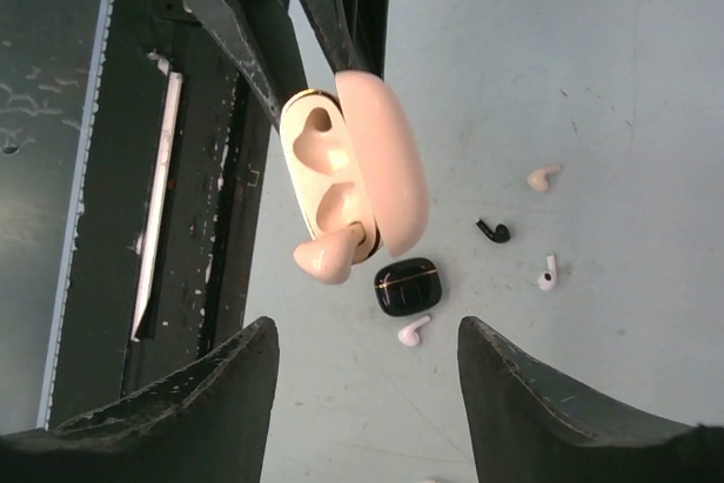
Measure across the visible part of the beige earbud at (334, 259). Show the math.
Actual size ≈ 1.4 cm
Edges: (325, 235), (343, 281)
Size in pixels = √((343 - 325)² + (281 - 235)²) = 49 px
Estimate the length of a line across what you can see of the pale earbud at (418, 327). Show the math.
Actual size ≈ 3.3 cm
Edges: (402, 344), (430, 316)
Size in pixels = √((430 - 402)² + (344 - 316)²) = 40 px
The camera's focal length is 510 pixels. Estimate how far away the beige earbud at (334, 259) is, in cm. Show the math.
Depth = focal length · actual size / size in pixels = 510 · 1.4 / 49 = 14.6 cm
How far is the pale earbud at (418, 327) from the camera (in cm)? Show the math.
Depth = focal length · actual size / size in pixels = 510 · 3.3 / 40 = 42.1 cm
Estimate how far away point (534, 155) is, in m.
0.434
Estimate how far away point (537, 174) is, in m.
0.426
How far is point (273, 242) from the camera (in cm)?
43.4
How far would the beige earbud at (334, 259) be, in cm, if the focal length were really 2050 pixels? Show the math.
Depth = focal length · actual size / size in pixels = 2050 · 1.4 / 49 = 58.6 cm
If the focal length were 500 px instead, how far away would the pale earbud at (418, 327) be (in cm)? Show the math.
Depth = focal length · actual size / size in pixels = 500 · 3.3 / 40 = 41.2 cm
